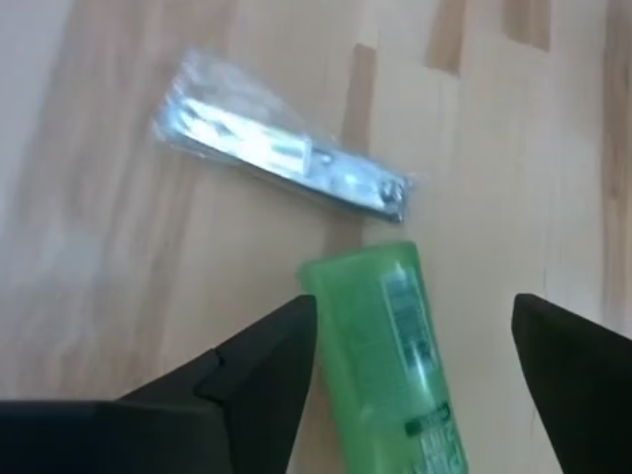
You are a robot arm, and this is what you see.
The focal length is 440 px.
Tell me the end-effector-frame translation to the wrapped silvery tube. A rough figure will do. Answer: Left 41 millimeters; up 37 millimeters; forward 45 millimeters
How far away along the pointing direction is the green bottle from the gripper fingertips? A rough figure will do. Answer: 10 millimeters
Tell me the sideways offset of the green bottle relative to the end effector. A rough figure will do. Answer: Left 9 millimeters
